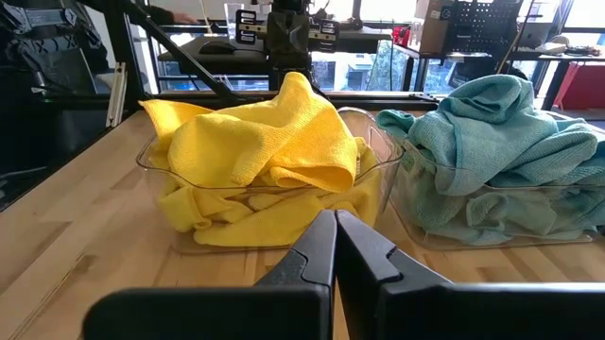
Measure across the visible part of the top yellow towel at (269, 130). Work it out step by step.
Actual size ~ 20.0 cm
Edge pixels: (155, 126), (350, 133)
Size in the image = sqrt((350 - 155)**2 + (133 - 126)**2) = 195 px
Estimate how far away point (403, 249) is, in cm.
33.3
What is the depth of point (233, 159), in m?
0.286
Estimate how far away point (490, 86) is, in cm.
35.0
